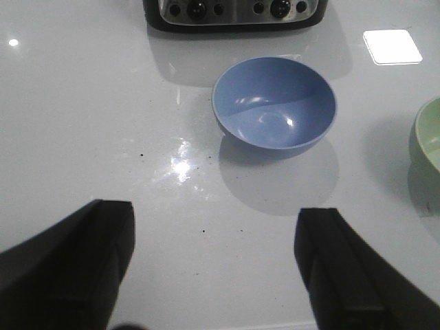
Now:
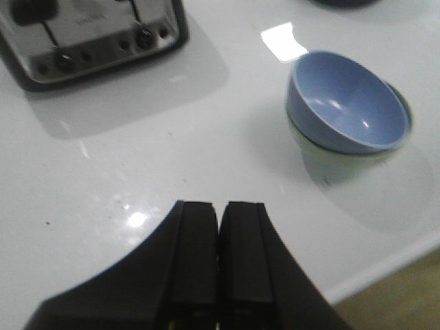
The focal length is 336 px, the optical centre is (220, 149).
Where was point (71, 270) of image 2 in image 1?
[152, 204]
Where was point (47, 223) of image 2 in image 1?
[141, 154]
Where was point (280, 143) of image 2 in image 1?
[389, 155]
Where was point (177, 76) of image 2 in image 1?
[295, 53]
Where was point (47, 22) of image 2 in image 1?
out of view
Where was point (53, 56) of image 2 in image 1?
[190, 0]
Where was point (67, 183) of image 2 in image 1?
[167, 123]
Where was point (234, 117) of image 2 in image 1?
[344, 113]
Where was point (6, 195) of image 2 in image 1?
[112, 116]
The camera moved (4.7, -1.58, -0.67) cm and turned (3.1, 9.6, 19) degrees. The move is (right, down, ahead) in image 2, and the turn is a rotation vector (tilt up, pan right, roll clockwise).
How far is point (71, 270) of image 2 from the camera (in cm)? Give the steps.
In image 1: (152, 204)
Lens distortion: small
With the camera's turn undone = (152, 204) rotated by (-3.1, -9.6, -19) degrees = (117, 255)
Parallax in x = 117 - 71 = 46 px
Pixels from centre = 117 - 220 = -103 px
Depth = (focal length · move right - pixels from centre · move ahead) / parallax = (336 · 4.7 - (-103) · (-0.67)) / 46 = (1579.2 - 69.01) / 46 = 1510.19 / 46 = 32.8 cm
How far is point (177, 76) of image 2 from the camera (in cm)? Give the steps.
In image 1: (295, 53)
Lens distortion: small
With the camera's turn undone = (295, 53) rotated by (-3.1, -9.6, -19) degrees = (207, 64)
Parallax in x = 207 - 177 = 30 px
Pixels from centre = 207 - 220 = -13 px
Depth = (focal length · move right - pixels from centre · move ahead) / parallax = (336 · 4.7 - (-13) · (-0.67)) / 30 = (1579.2 - 8.71) / 30 = 1570.49 / 30 = 52.3 cm
